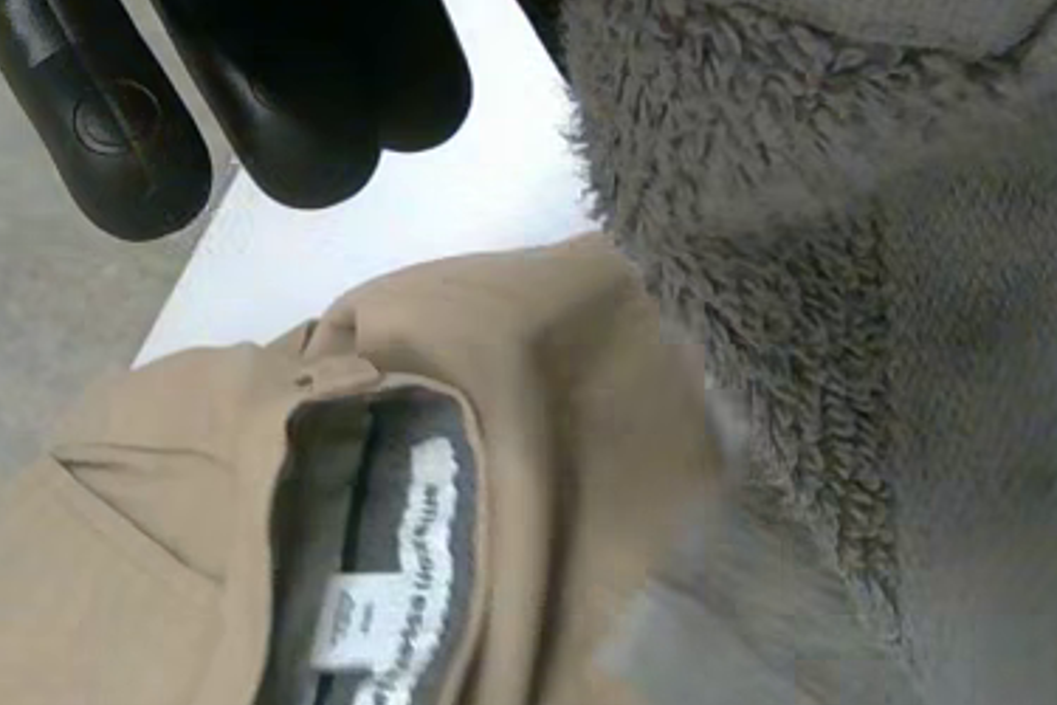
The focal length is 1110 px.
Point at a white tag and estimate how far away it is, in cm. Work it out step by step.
Pixel: (367, 604)
Edges: (357, 669), (362, 573)
Size in the image = √((362 - 357)² + (669 - 573)²) = 96 px
Real size ≈ 2.0 cm
Distance = focal length · real size / size in the image = 1110 · 2.0 / 96 = 23.1 cm
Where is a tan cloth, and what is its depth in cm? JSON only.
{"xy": [91, 633], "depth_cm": 27.6}
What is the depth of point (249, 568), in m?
0.231
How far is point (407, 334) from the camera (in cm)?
24.5
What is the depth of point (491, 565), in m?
0.217
